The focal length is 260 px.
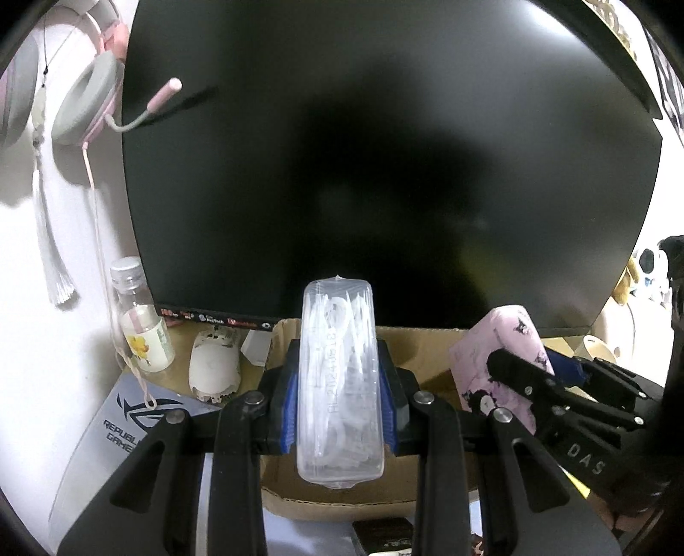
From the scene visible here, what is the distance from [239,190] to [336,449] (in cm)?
16.4

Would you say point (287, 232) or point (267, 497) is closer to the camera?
point (267, 497)

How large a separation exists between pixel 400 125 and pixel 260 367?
29.3 centimetres

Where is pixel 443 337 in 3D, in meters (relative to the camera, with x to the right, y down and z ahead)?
(0.104, 0.056, 0.239)

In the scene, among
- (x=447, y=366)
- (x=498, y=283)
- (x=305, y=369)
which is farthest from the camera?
(x=447, y=366)

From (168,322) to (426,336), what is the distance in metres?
0.353

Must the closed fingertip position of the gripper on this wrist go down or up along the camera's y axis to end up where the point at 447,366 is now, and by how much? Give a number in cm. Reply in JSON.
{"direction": "down", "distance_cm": 6.0}

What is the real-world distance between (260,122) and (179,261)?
5.21 inches

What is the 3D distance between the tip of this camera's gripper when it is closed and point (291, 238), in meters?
0.094

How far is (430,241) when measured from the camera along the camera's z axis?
0.194 meters

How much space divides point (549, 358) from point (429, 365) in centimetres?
14.2

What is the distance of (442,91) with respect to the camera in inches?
5.10

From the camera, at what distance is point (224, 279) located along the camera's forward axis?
8.19 inches

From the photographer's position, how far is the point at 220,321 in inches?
9.21

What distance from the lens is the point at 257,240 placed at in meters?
0.189

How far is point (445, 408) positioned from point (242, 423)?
6.3cm

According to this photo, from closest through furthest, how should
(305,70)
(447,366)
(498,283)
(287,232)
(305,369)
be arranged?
(305,369) → (305,70) → (287,232) → (498,283) → (447,366)

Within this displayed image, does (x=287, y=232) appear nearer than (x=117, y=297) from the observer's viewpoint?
Yes

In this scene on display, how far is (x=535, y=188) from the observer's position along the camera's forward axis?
0.165 metres

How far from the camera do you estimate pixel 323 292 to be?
11.4 centimetres

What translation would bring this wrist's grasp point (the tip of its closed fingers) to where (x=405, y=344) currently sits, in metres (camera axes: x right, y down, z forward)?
(0.065, 0.027, 0.111)

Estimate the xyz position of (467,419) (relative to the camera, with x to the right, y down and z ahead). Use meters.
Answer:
(0.043, 0.047, 0.071)

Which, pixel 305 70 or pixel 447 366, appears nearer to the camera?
pixel 305 70

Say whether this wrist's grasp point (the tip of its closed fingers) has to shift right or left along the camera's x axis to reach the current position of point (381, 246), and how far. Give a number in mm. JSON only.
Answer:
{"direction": "right", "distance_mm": 33}

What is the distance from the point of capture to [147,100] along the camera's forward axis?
11.7 centimetres

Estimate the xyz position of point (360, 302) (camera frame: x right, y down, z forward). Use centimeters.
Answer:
(1.0, 1.0, 11.3)

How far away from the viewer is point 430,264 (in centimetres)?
20.6
